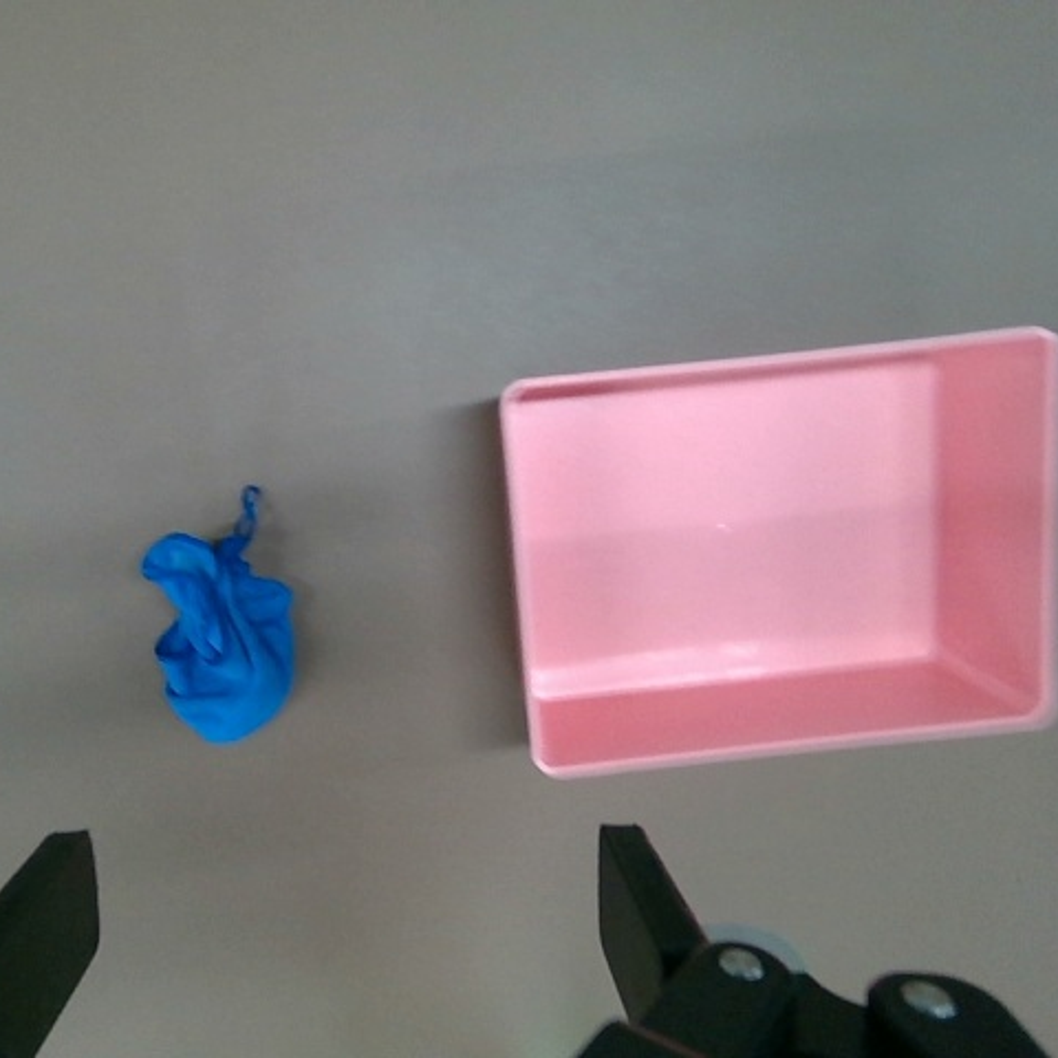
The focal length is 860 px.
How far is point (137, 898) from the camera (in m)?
0.655
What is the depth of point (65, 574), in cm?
61.0
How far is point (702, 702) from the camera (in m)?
0.599
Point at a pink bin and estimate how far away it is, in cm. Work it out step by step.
Position in the image: (792, 552)
Edges: (778, 356), (819, 748)
Size in the image = √((819 − 778)² + (748 − 356)²) = 394 px
Actual size ≈ 26.4 cm
Depth = focal length × actual size / size in the image = 860 × 26.4 / 394 = 57.6 cm
